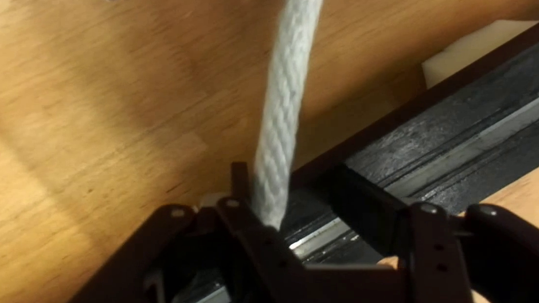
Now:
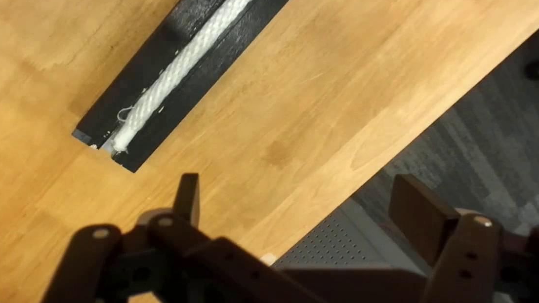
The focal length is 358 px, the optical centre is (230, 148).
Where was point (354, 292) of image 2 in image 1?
on the gripper
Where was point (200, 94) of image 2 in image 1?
out of view
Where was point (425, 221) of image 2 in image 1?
on the gripper
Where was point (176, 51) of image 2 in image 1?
out of view
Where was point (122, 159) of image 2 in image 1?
out of view
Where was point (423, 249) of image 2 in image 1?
on the gripper
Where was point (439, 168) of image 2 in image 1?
out of view
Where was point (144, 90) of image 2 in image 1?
out of view
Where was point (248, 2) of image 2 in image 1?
out of view
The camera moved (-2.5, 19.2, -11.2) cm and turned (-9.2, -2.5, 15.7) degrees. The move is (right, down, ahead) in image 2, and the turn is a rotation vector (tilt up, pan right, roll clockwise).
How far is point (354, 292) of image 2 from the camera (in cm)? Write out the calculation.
In image 1: it moves with the camera, so can't triangulate
Depth by eye: about 8.7 cm
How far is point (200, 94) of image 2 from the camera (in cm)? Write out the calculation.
In image 1: out of view, so can't triangulate
Depth by eye: about 32.2 cm
